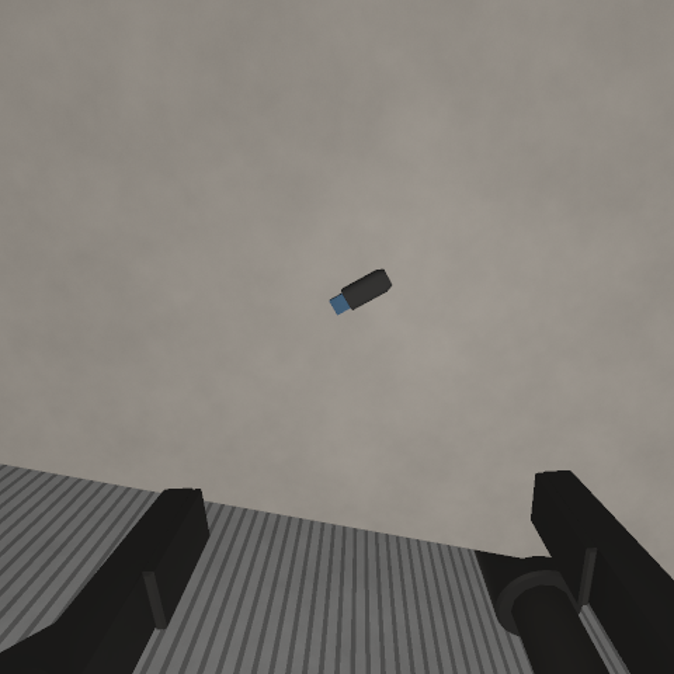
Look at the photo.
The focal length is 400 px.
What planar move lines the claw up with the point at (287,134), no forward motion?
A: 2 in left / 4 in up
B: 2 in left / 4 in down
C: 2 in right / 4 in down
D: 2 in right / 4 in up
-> A: 2 in left / 4 in up
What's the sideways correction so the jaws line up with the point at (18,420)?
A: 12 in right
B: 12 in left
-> B: 12 in left
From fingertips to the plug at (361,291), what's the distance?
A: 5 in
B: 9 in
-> B: 9 in
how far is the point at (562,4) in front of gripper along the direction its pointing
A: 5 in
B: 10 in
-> B: 10 in
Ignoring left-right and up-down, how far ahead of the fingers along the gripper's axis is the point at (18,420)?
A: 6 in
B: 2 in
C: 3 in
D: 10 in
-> D: 10 in
